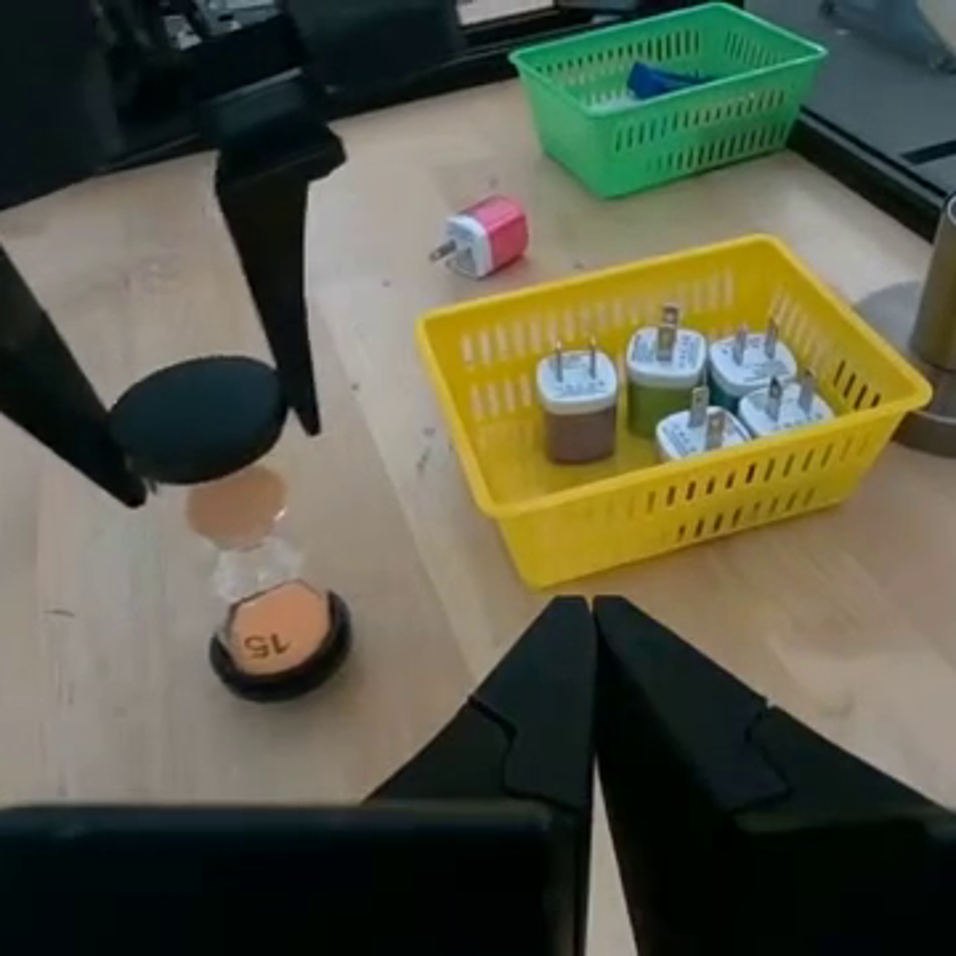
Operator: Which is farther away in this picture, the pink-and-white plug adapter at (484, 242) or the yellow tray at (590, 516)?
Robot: the pink-and-white plug adapter
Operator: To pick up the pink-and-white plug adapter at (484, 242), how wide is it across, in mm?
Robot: 33 millimetres
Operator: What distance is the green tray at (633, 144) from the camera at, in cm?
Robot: 47 centimetres
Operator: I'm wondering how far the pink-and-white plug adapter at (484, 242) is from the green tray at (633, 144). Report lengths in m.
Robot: 0.11 metres
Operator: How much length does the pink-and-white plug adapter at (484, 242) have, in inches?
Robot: 2 inches
